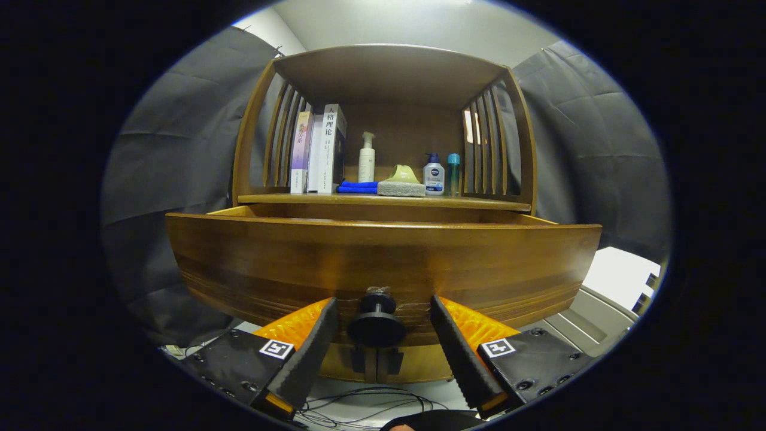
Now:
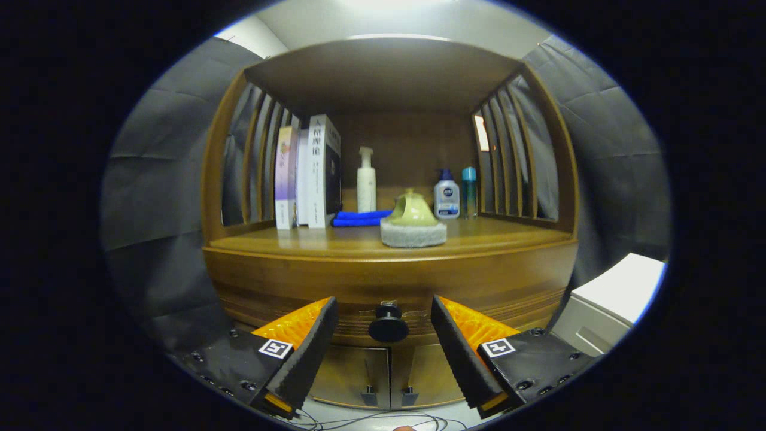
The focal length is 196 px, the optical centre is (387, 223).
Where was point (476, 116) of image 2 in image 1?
[466, 111]
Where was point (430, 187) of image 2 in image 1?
[420, 168]
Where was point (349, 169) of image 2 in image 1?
[352, 150]
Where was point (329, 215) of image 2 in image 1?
[335, 184]
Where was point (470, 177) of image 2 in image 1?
[455, 161]
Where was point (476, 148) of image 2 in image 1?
[463, 138]
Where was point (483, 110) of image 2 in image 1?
[471, 106]
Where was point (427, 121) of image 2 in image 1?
[423, 113]
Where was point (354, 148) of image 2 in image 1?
[358, 132]
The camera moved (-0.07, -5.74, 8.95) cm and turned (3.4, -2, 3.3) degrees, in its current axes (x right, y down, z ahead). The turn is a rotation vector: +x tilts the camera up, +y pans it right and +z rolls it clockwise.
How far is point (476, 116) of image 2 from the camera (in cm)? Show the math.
Same point in image 1: (466, 111)
Lens distortion: too large to triangulate
Depth by eye: about 45.6 cm
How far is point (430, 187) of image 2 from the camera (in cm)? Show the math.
Same point in image 1: (420, 168)
Lens distortion: too large to triangulate
Depth by eye: about 53.4 cm
